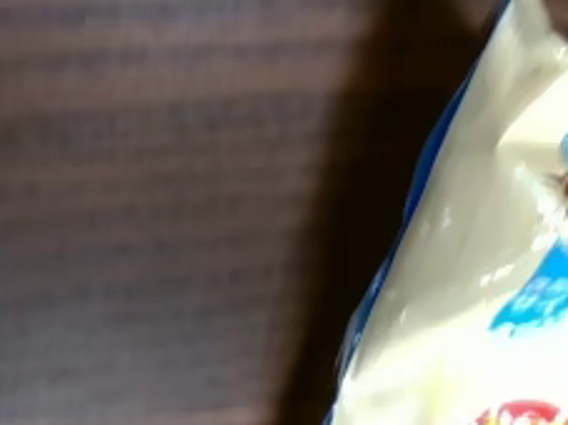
Depth to point <461, 171>, please.
=> roughly 14.4 cm
what is distance of point <193, 371> to the camera
=> roughly 17.1 cm
Given 31 cm, is point <93, 196> nearer the camera than that? Return a boolean.
=> true
What's the as-the-crow-flies distance from point <499, 91> to point <193, 371>?
=> roughly 8.4 cm
From this vantage point, how far off is point <499, 91>?
=> roughly 14.2 cm
How far from the camera would you say point <399, 196> is?
=> roughly 17.0 cm
Q: distance between point <461, 171> and point <18, 361>?
=> roughly 9.0 cm
Report the depth value at point <18, 361>.
=> roughly 15.9 cm
